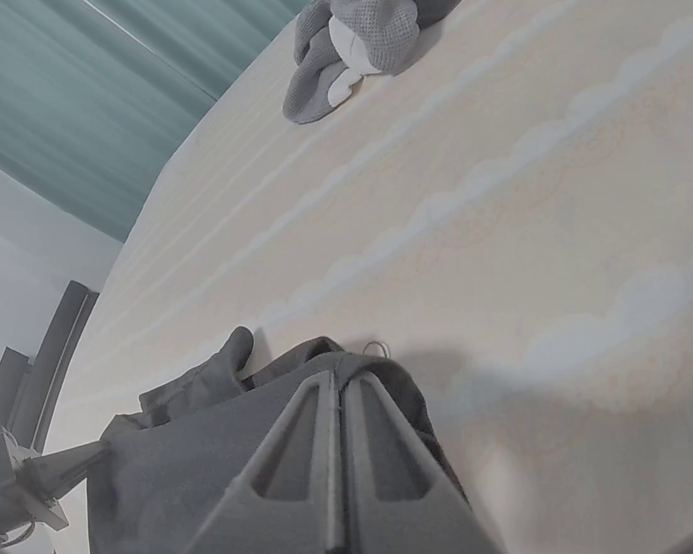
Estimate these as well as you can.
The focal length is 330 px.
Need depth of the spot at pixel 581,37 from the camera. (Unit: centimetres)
Approximately 11.2 centimetres

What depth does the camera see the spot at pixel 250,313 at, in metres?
Approximately 0.219 metres

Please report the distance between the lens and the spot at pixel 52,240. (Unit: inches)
Approximately 74.0 inches

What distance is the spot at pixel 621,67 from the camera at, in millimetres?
Approximately 95 millimetres

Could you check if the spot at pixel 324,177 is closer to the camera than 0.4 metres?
Yes

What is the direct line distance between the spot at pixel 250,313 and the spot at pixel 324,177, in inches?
Approximately 4.2 inches

